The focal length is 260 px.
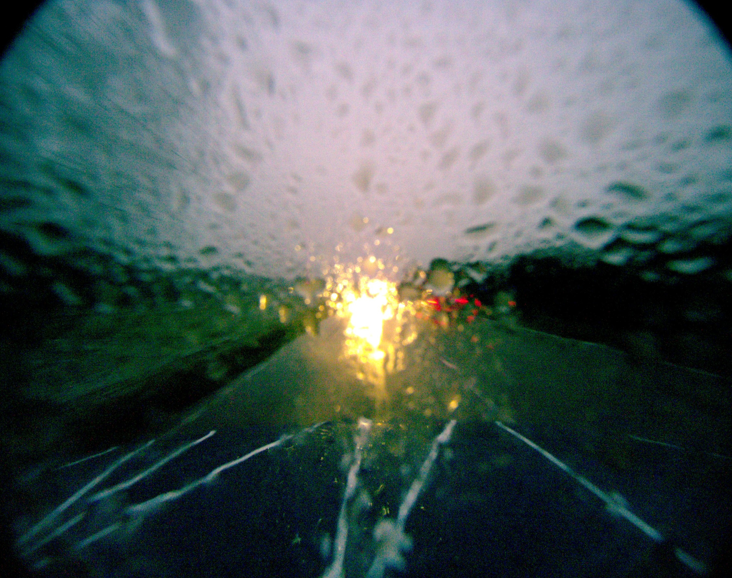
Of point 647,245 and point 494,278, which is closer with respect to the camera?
point 647,245

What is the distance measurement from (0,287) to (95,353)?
2405cm

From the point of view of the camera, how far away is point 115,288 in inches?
278

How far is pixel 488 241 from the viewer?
96.3 inches

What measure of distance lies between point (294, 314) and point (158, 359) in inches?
1382

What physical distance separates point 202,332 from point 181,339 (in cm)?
549

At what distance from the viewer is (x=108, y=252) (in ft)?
25.3

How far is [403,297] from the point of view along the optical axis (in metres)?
47.2

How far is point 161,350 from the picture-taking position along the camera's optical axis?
22.2 m

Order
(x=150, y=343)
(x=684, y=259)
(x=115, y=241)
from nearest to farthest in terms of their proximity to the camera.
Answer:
(x=115, y=241), (x=684, y=259), (x=150, y=343)

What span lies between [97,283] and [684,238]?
20.7 metres

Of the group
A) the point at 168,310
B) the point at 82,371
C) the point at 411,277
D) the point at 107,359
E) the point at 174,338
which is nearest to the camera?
the point at 82,371

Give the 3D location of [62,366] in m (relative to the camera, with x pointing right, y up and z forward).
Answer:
(-21.92, -5.37, 18.47)

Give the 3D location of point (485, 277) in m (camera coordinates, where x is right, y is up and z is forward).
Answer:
(11.14, 1.34, 24.37)

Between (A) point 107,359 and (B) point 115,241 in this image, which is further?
(A) point 107,359

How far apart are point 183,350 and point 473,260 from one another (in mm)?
28926

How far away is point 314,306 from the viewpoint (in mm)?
78010

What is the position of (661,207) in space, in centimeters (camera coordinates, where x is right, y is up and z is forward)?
(1526, 436, 1333)

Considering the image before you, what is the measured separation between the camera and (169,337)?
29.7 metres

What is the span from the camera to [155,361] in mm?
18977

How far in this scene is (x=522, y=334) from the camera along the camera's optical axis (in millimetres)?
8927

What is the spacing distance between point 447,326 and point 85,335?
146 feet
